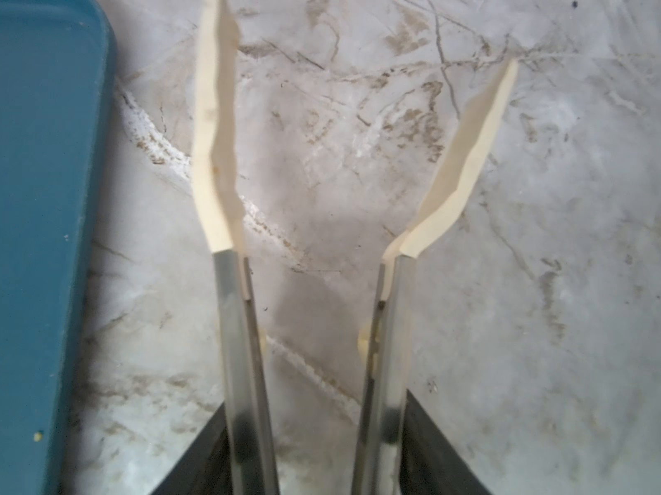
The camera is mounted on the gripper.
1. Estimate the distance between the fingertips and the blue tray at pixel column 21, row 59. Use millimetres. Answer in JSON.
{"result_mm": 197}
